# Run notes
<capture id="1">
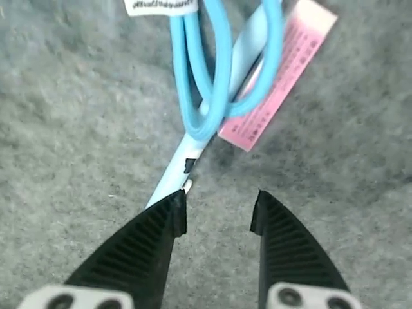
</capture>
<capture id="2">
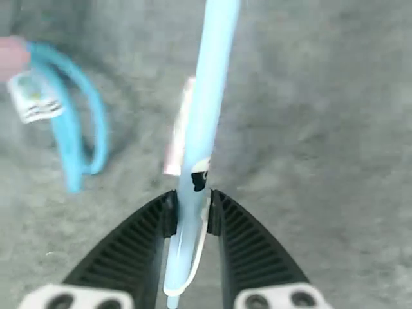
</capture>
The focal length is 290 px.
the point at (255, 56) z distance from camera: 7.4 inches.
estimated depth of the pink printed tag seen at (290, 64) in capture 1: 5.1 inches.
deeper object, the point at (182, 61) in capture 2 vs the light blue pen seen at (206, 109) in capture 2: The point at (182, 61) in capture 2.
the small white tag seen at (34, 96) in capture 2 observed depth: 7.0 inches.
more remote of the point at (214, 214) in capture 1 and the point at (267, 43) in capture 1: The point at (214, 214) in capture 1.
